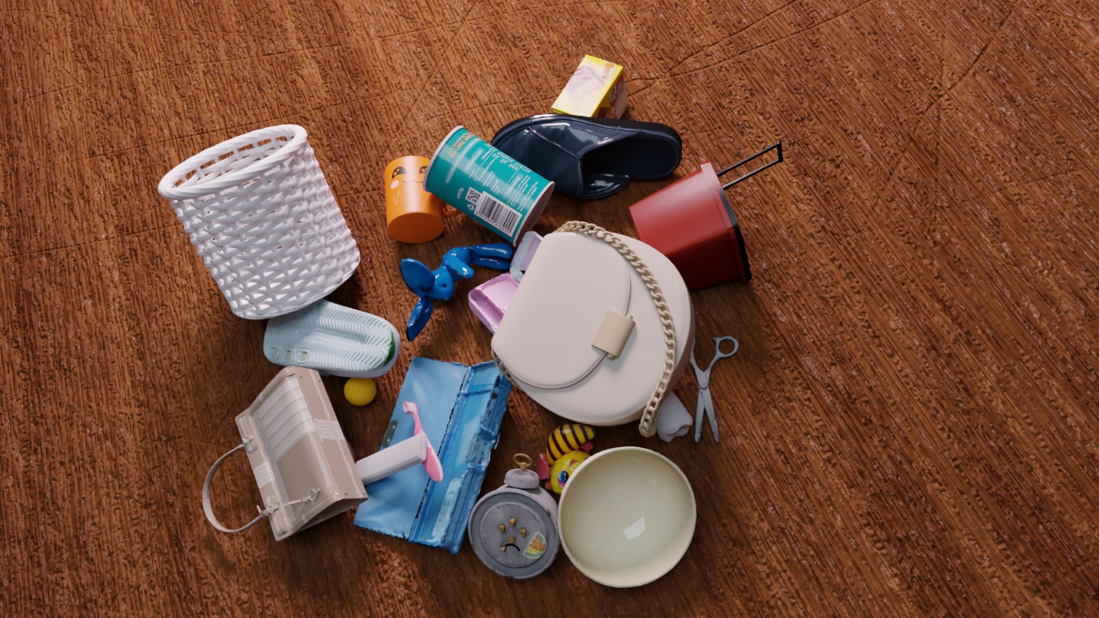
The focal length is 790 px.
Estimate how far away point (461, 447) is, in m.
0.930
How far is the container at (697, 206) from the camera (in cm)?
96.8
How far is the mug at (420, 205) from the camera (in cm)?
110.8
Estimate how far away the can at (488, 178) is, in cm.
104.4
